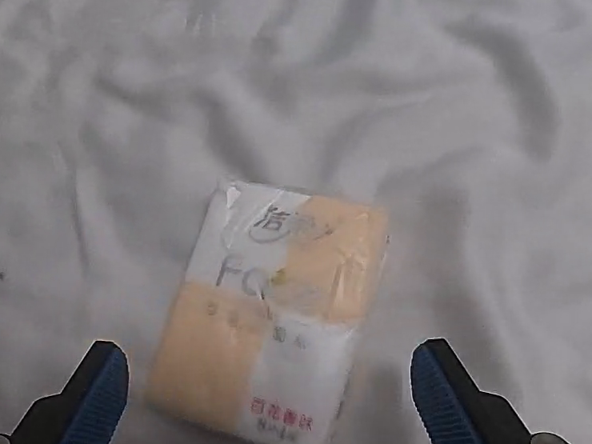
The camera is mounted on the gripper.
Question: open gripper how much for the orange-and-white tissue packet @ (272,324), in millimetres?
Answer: 49 millimetres

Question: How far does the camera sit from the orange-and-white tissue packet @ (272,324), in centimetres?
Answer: 12.6 centimetres

